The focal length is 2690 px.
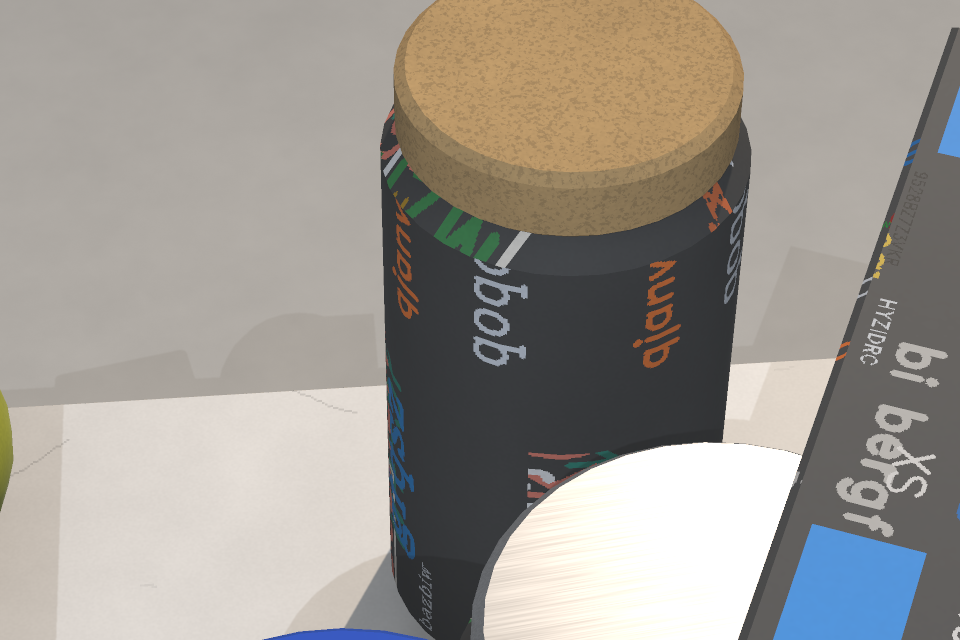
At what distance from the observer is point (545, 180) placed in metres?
0.457

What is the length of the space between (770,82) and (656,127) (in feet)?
5.030

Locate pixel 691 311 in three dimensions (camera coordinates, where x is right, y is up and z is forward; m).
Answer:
(0.038, 0.002, 0.486)

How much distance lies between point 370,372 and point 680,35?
4.238 feet

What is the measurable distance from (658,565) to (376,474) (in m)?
0.178

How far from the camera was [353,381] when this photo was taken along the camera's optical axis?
1.762 metres

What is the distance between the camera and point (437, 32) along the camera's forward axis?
0.483 meters

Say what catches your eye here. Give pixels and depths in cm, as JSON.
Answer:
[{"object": "jar", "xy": [549, 262], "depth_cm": 46.8}]

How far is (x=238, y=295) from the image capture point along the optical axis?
5.965 feet

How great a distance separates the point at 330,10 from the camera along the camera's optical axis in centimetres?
203.8

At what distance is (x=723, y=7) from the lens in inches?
80.45

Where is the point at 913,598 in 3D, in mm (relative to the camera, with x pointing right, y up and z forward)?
(35, -22, 215)

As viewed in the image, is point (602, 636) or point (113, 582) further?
point (113, 582)

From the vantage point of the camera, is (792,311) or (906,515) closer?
(906,515)

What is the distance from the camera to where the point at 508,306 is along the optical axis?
1.560 feet

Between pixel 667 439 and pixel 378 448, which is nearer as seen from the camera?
pixel 667 439

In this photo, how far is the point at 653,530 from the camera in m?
0.431

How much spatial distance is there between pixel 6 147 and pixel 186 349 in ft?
0.815
